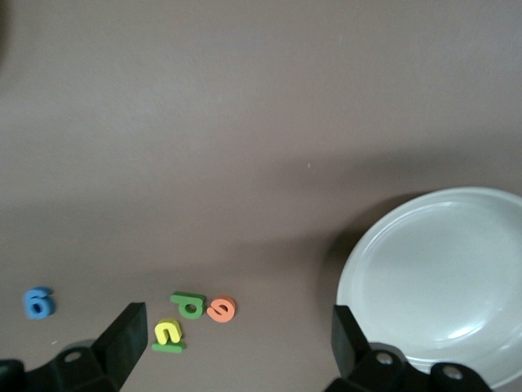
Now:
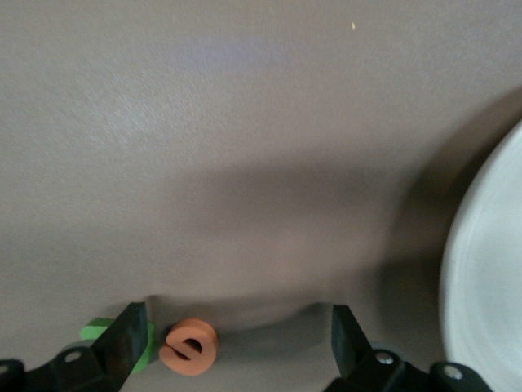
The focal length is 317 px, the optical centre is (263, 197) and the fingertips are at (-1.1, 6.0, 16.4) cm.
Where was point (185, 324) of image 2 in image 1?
[220, 298]
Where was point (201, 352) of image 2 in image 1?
[227, 311]
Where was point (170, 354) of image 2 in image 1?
[212, 311]
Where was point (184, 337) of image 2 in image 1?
[219, 304]
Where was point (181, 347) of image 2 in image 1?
[217, 308]
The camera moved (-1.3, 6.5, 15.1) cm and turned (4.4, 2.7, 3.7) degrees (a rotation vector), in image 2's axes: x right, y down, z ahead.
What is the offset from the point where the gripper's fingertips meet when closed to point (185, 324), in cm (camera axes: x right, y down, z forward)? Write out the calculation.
In image 1: (220, 298)
Lens distortion: small
Without the rotation = (220, 298) rotated by (-4.4, -2.7, -3.7) degrees = (211, 330)
Shift in x = 211 - 185 = 26 px
Pixels from centre = 211 - 263 = -52 px
Depth = (focal length * move right - pixels from centre * move ahead) / shift = (317 * (-1.3) - (-52) * 15.1) / 26 = (-412.1 - (-785.2)) / 26 = 373.1 / 26 = 14.4 cm
Right of the camera = (x - centre x) * depth / focal length = (185 - 263) * 14.4 / 317 = -3.5 cm
Down from the camera = (y - centre y) * depth / focal length = (324 - 197) * 14.4 / 317 = 5.8 cm
From the fingertips = (right, down, depth) - fingertips = (-3.5, 5.8, 14.4) - (-1.1, 6.0, 16.4) = (-2.4, -0.2, -2.0) cm
Between the fingers? maybe
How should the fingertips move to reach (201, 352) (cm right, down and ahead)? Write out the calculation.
In image 1: (227, 311)
Lens distortion: small
Without the rotation = (227, 311) rotated by (-4.4, -2.7, -3.7) degrees = (219, 343)
Shift in x = 219 - 201 = 18 px
Pixels from centre = 219 - 263 = -44 px
Depth = (focal length * move right - pixels from centre * move ahead) / shift = (317 * (-1.3) - (-44) * 15.1) / 18 = (-412.1 - (-664.4)) / 18 = 252.3 / 18 = 14.0 cm
Right of the camera = (x - centre x) * depth / focal length = (201 - 263) * 14.0 / 317 = -2.7 cm
Down from the camera = (y - centre y) * depth / focal length = (352 - 197) * 14.0 / 317 = 6.8 cm
From the fingertips = (right, down, depth) - fingertips = (-2.7, 6.8, 14.0) - (-1.1, 6.0, 16.4) = (-1.6, 0.8, -2.4) cm
Between the fingers? yes
